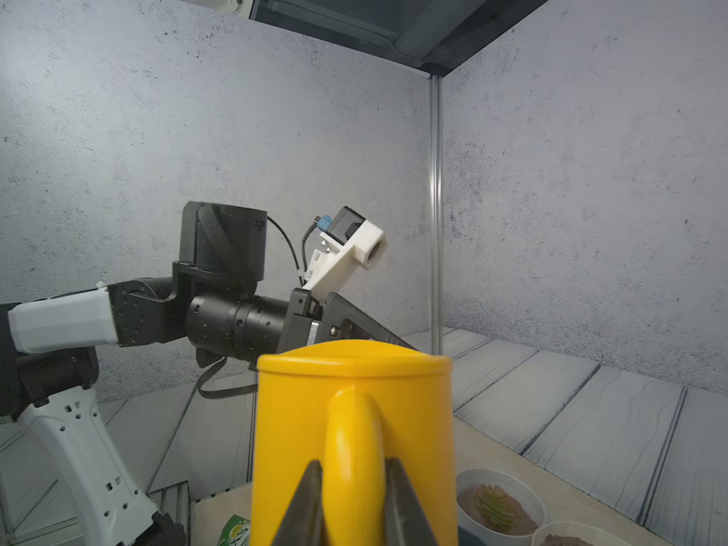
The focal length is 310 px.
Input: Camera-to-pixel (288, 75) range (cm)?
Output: 72.9 cm
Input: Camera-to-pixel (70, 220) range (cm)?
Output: 55.4 cm
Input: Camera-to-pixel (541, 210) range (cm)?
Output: 70.4 cm
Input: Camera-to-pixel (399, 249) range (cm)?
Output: 90.0 cm
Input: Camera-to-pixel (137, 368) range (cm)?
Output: 61.7 cm
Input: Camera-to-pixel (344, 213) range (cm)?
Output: 26.8 cm
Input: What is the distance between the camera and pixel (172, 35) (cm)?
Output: 61.6 cm
